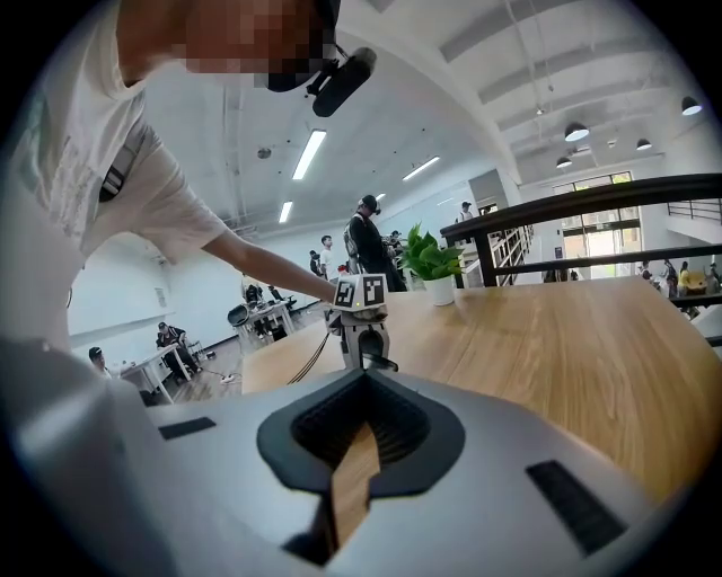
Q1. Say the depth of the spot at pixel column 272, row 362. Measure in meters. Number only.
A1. 0.54

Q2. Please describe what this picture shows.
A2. A fisheye view over a gripper shows a person in a white shirt reaching across a wooden table with a device bearing black-and-white markers, while other people sit and stand in a large white room behind.

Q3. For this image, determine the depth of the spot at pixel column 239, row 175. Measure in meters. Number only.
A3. 2.66

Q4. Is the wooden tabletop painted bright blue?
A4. No, it is not.

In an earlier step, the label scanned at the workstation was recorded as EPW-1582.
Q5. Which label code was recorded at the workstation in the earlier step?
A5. EPW-1582

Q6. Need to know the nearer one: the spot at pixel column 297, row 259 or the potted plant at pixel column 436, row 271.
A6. potted plant at pixel column 436, row 271

